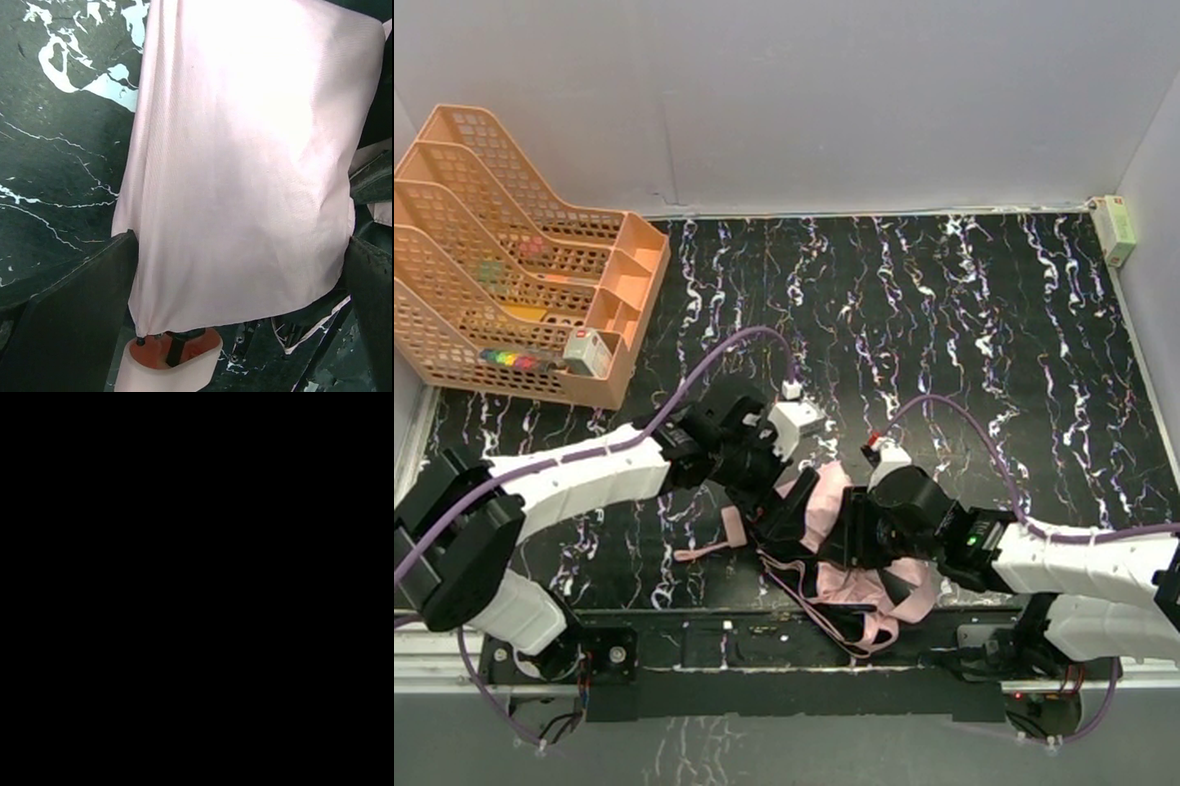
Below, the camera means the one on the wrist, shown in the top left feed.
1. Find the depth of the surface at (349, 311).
It's about 23.1cm away.
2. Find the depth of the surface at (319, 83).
It's about 11.9cm away.
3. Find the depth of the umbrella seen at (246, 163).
It's about 12.2cm away.
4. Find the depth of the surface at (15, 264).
It's about 17.1cm away.
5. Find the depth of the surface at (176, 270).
It's about 13.7cm away.
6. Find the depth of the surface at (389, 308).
It's about 9.5cm away.
